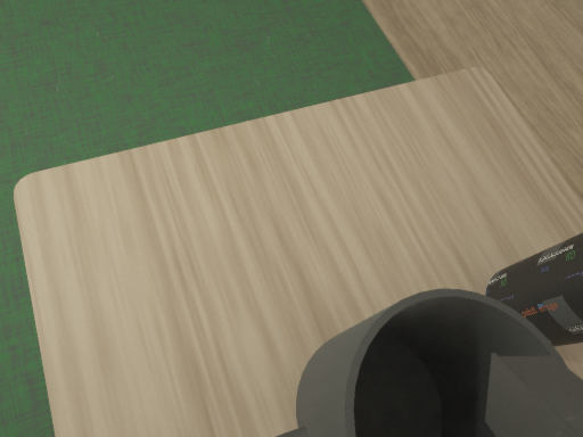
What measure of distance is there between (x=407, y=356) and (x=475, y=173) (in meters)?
0.152

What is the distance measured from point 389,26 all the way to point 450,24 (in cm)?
25.3

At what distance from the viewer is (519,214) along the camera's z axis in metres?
0.295

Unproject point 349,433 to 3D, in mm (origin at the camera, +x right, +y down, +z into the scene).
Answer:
(18, 68, 126)

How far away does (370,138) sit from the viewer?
303 millimetres

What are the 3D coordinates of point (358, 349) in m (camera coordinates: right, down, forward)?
(0.023, 0.045, 0.137)

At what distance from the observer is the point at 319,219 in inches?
10.64

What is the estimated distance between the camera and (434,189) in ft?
0.961

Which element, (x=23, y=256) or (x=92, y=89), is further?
(x=92, y=89)

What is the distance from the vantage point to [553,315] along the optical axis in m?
0.208

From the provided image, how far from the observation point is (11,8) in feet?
1.002

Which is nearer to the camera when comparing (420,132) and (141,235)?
(141,235)

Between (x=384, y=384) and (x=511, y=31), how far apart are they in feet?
5.832

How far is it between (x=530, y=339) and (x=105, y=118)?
0.914 feet

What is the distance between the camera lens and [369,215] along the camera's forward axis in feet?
0.908

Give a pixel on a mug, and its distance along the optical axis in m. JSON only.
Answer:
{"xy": [413, 369], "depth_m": 0.235}

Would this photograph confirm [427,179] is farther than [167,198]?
Yes

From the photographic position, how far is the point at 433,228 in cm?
28.0
